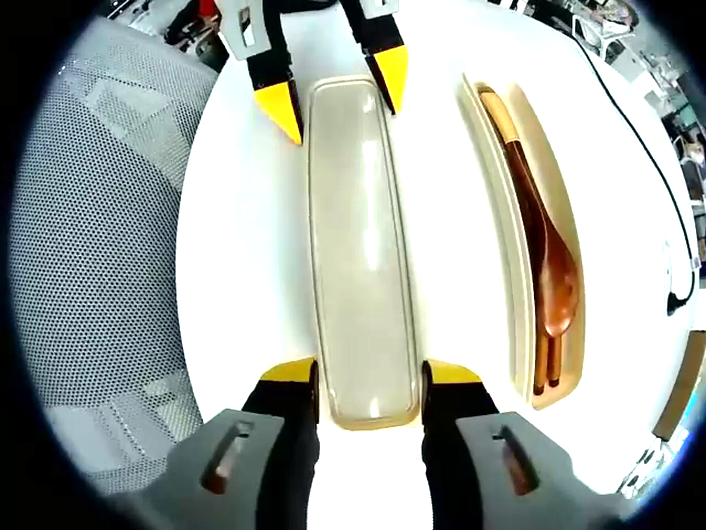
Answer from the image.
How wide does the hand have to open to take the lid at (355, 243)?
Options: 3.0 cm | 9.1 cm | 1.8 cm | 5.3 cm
5.3 cm
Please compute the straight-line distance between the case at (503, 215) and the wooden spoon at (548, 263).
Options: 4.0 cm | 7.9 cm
4.0 cm
